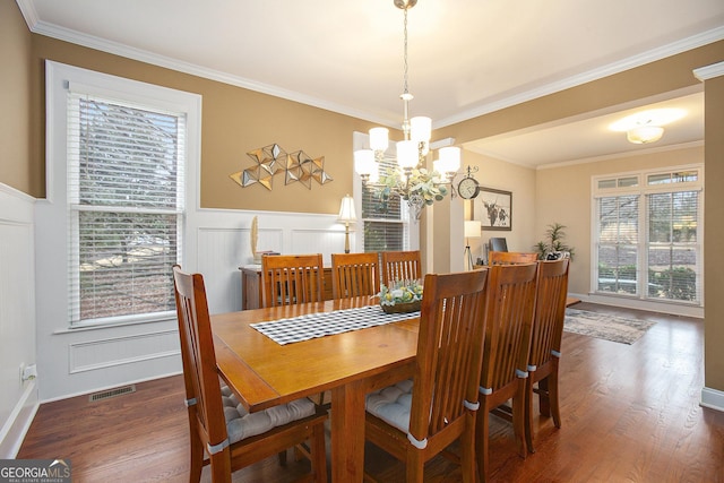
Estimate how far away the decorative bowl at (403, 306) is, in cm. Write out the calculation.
Opposite edges: (382, 310), (421, 305)
Real size ≈ 23.2 cm
Apparent size = sqrt((421 - 382)^2 + (310 - 305)^2) = 39 px
Focal length ≈ 340 px
Distance = focal length * real size / apparent size = 340 * 23.2 / 39 = 202.3 cm
